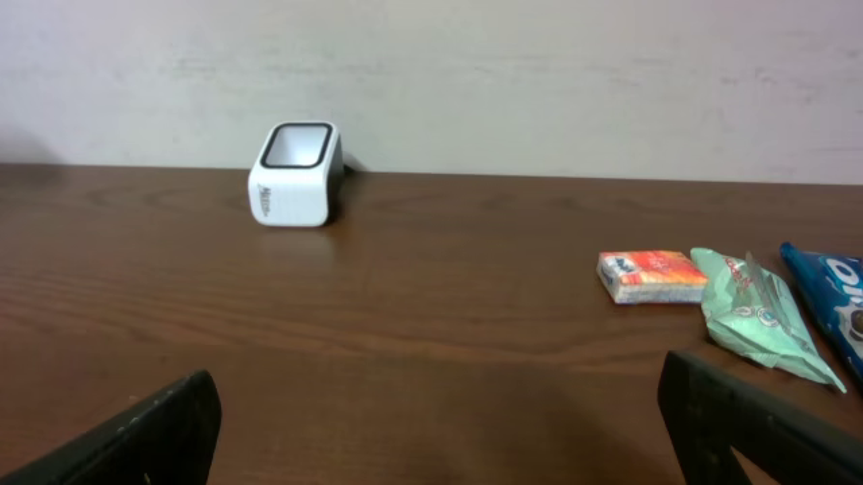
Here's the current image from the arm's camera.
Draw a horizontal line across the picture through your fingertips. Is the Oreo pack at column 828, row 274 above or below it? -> In the picture, the Oreo pack at column 828, row 274 is above the fingertips.
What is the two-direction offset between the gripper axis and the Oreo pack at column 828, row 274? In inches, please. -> The gripper should go 12.5 in to the right and 3.8 in down.
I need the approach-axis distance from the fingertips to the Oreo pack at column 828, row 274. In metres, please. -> Around 0.233 m forward.
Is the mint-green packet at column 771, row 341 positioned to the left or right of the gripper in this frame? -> Right, no doubt.
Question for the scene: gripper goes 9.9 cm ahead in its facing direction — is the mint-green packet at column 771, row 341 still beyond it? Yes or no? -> Yes
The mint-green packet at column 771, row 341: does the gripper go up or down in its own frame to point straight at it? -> It's down.
